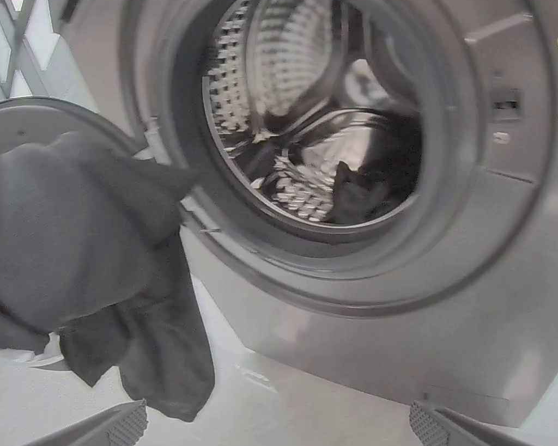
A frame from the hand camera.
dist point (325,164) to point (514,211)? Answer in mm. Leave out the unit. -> 443
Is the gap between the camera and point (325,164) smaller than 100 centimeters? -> Yep
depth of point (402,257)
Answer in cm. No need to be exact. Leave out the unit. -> 26
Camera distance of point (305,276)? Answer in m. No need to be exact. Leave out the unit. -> 0.37
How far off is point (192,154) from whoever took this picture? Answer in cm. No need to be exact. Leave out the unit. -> 37
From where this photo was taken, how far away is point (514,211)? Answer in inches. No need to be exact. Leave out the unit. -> 7
